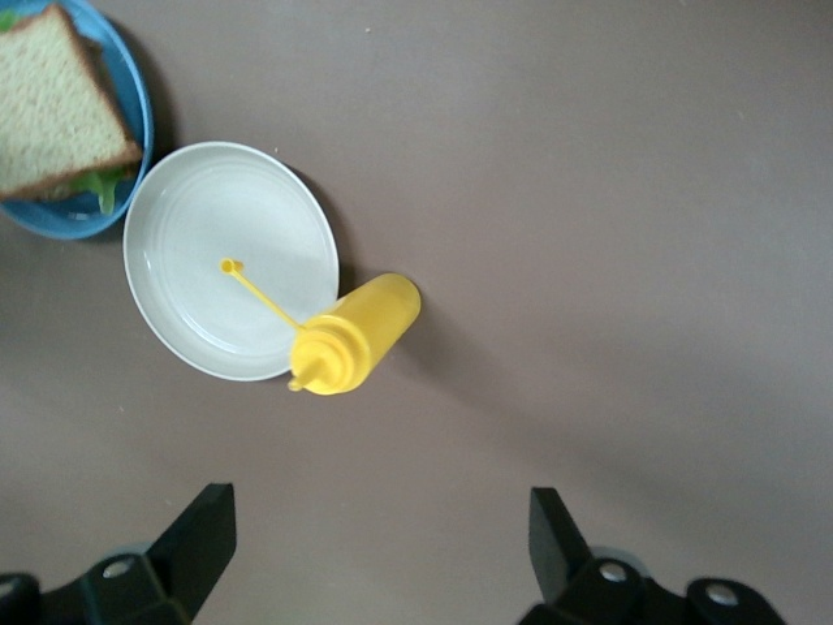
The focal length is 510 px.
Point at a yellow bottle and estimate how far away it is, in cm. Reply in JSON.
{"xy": [340, 344], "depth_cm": 27.4}
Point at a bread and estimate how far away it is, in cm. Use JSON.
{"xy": [65, 130], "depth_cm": 39.1}
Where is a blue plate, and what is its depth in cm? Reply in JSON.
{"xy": [73, 218], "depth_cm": 45.1}
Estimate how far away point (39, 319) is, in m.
0.508
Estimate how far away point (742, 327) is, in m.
0.357
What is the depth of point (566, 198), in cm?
36.2
